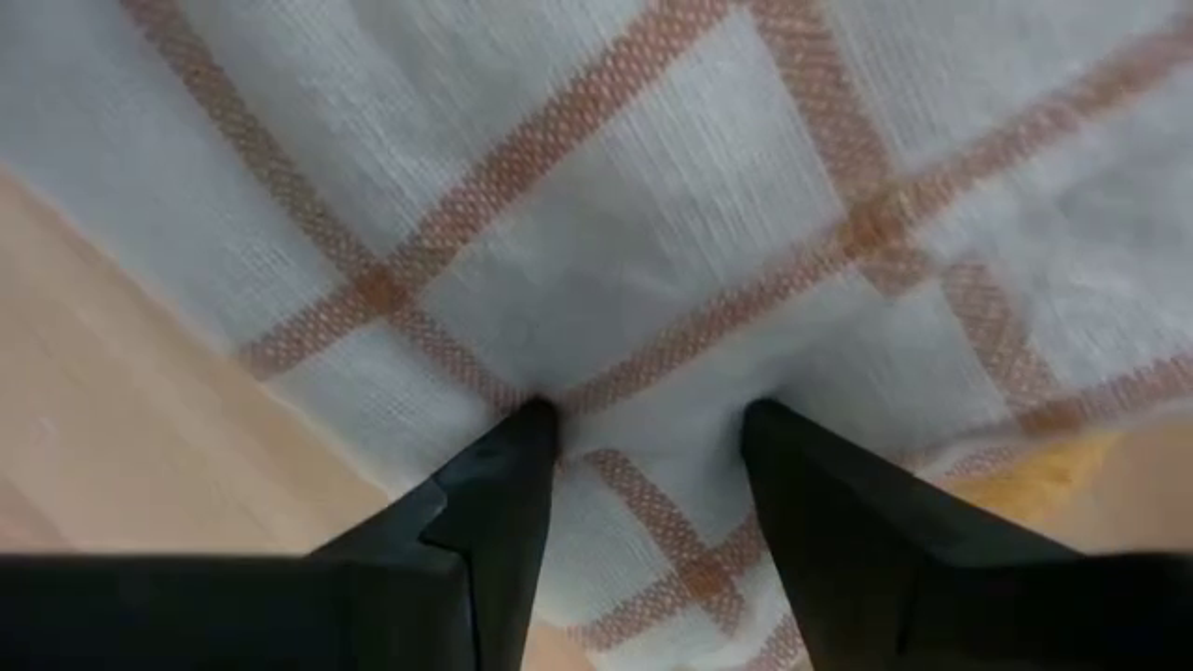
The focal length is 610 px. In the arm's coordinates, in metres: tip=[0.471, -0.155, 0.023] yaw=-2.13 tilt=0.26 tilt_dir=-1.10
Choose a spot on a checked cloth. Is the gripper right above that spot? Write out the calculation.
Checked cloth: pixel (634, 381)
Where the gripper would land: (653, 440)
Gap right in the image: about -0.004 m
Gap up in the image: about 0.012 m
Image right, in the arm's axes = (cos(yaw), sin(yaw)) = (cos(-2.13), sin(-2.13)) = (-0.531, -0.848)
Image up, in the arm's axes = (-sin(yaw), cos(yaw)) = (0.848, -0.531)
Move = gap right * image right + gap up * image up = -0.004 * (-0.531, -0.848) + 0.012 * (0.848, -0.531) = (0.012, -0.003) m
Goal = tip + move = (0.471, -0.155) + (0.012, -0.003) = (0.483, -0.158) m
Distance to move = sqrt(0.012^2 + (-0.003)^2) = 0.012 m
Lined up (within 0.02 m)? 0.012 < 0.02, so yes
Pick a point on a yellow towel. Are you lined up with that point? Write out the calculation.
Yellow towel: pixel (1093, 465)
Where the gripper would land: (653, 440)
Gap right in the image: about 0.073 m
Gap up in the image: about -0.002 m
Image right, in the arm's axes = (cos(yaw), sin(yaw)) = (cos(-2.13), sin(-2.13)) = (-0.531, -0.848)
Image up, in the arm's axes = (-sin(yaw), cos(yaw)) = (0.848, -0.531)
Move = gap right * image right + gap up * image up = 0.073 * (-0.531, -0.848) + (-0.002) * (0.848, -0.531) = (-0.040, -0.061) m
Goal = tip + move = (0.471, -0.155) + (-0.040, -0.061) = (0.431, -0.216) m
Distance to move = sqrt((-0.040)^2 + (-0.061)^2) = 0.073 m
Lined up (within 0.02 m)? 0.073 >= 0.02, so no
